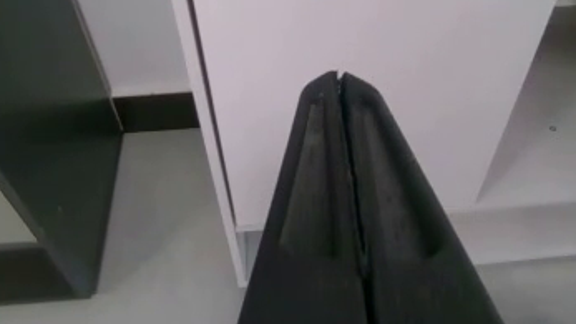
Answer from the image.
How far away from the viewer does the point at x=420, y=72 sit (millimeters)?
377 millimeters
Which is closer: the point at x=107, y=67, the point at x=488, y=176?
The point at x=488, y=176
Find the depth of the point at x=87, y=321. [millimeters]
587 millimeters
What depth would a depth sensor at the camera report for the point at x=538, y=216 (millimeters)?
585 millimeters
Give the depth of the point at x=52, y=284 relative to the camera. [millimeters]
586 millimeters
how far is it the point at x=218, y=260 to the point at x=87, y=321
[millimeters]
149 millimeters
